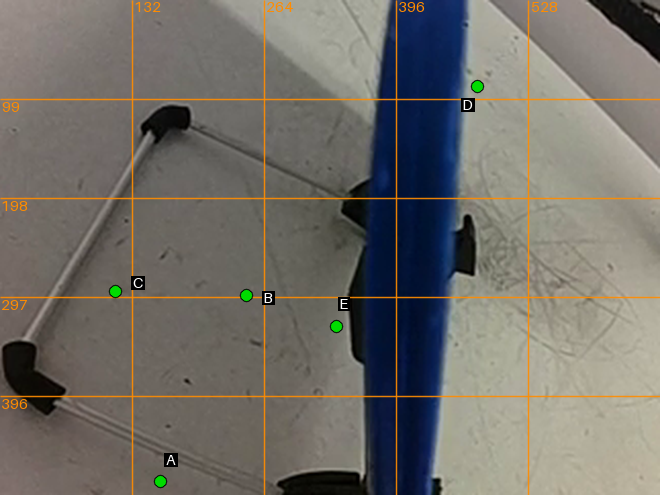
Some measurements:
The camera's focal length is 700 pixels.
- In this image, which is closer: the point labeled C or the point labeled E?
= point labeled C
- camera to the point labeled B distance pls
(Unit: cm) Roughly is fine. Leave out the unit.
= 28
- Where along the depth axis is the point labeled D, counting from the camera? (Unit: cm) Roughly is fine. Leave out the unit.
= 50
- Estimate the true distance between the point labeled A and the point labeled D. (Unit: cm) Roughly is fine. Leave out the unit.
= 38
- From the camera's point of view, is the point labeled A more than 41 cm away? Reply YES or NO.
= NO
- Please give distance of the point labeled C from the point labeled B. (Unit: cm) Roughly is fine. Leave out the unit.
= 6
